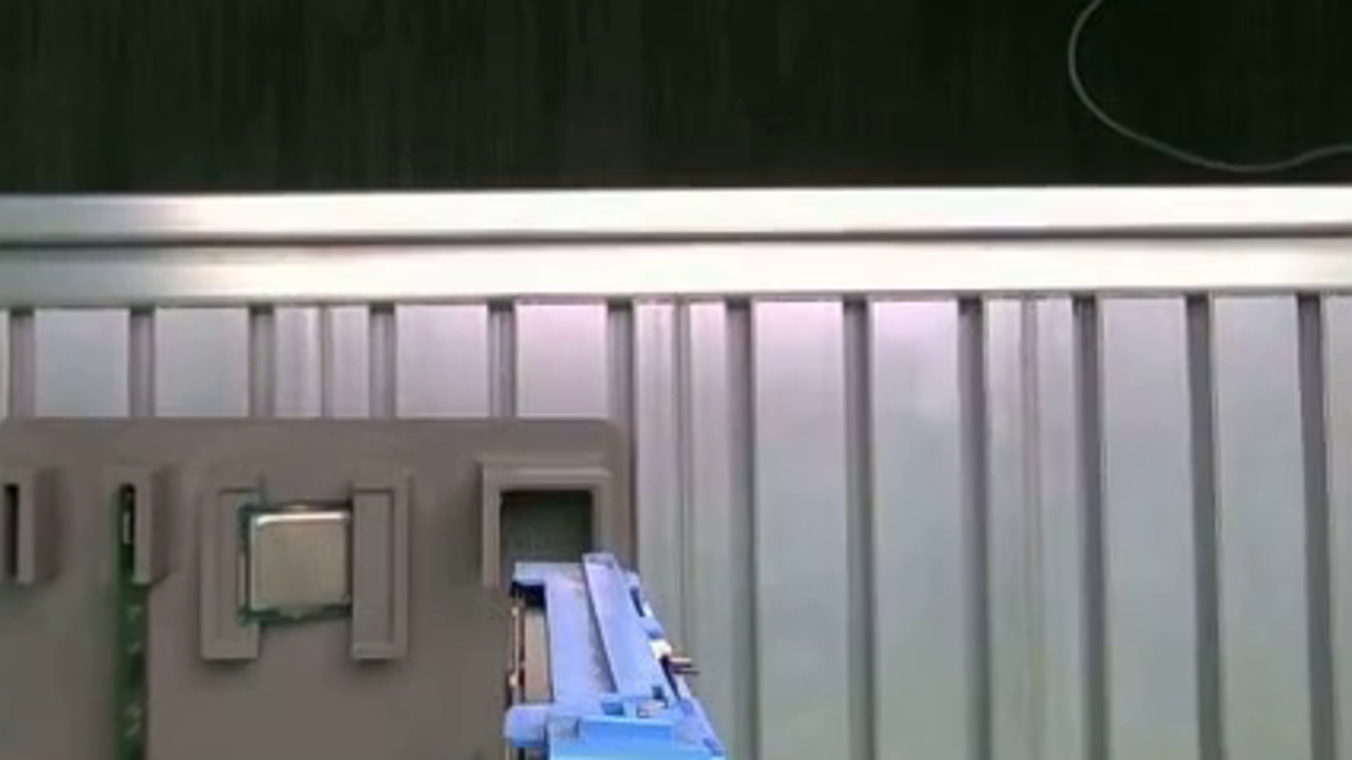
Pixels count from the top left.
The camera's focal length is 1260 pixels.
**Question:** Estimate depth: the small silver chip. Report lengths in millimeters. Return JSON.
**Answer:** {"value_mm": 397}

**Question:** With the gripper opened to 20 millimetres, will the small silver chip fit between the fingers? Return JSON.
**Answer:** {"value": false}

